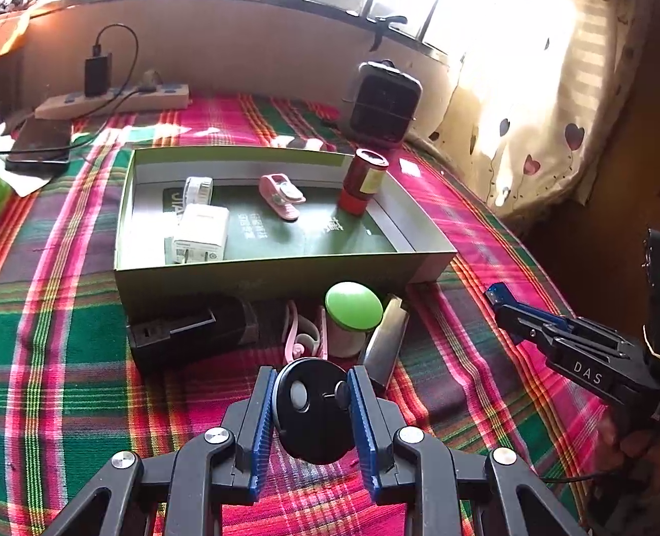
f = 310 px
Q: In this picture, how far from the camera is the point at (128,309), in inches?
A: Looks like 5.7 in.
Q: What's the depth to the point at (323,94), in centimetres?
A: The point at (323,94) sits about 58.1 cm away.
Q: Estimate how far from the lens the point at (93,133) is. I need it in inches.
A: About 11.2 in from the camera.
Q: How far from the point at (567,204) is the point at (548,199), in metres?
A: Straight line: 0.322 m.
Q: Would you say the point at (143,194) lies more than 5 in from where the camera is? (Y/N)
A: Y
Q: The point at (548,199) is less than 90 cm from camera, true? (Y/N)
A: Y
